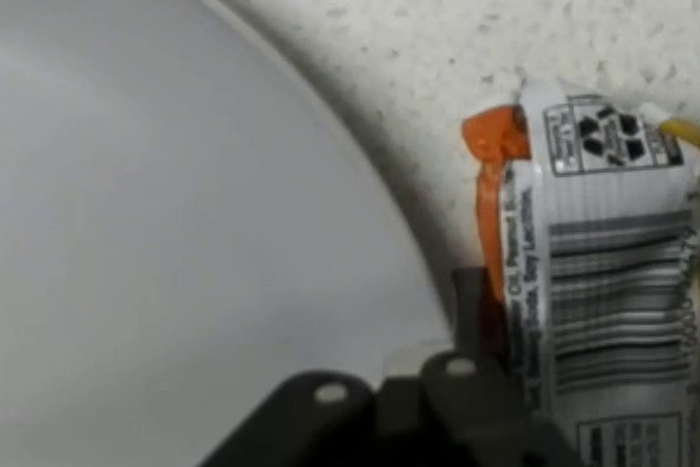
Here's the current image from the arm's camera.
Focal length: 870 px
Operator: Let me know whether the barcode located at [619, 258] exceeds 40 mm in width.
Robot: No.
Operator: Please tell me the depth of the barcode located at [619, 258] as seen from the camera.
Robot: It's about 147 mm away.
